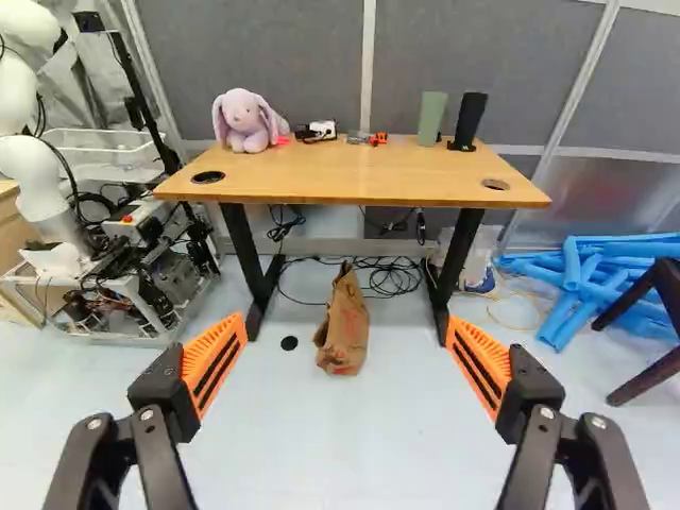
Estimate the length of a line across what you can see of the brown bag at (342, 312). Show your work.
True size ≈ 44.1 cm
Edge pixels: (337, 374), (347, 263)
Size in pixels = √((347 - 337)² + (374 - 263)²) = 111 px
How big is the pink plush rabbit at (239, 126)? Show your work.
True size ≈ 21.4 cm
Edge pixels: (222, 144), (264, 102)
Size in pixels = √((264 - 222)² + (144 - 102)²) = 59 px
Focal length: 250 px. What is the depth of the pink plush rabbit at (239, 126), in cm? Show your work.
Depth = focal length × true size / size in pixels = 250 × 21.4 / 59 = 90.7 cm
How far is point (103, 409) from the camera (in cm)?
90.5
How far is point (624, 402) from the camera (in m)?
0.905
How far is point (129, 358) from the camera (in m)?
1.056
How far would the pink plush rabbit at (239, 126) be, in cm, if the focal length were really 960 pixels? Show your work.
Depth = focal length × true size / size in pixels = 960 × 21.4 / 59 = 348.2 cm
